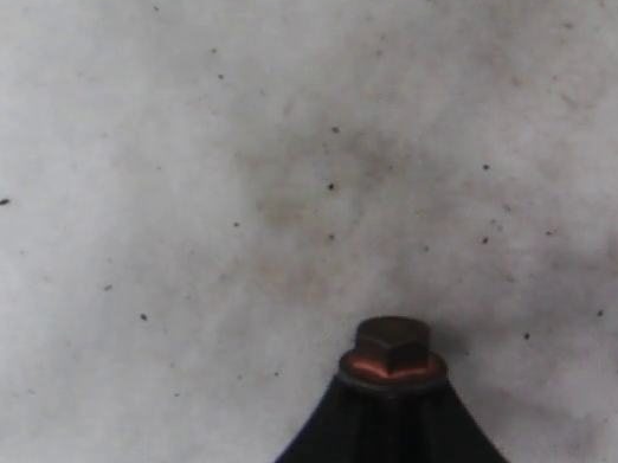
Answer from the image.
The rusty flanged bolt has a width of 1.7 cm.
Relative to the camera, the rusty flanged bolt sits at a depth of 10.1 cm.
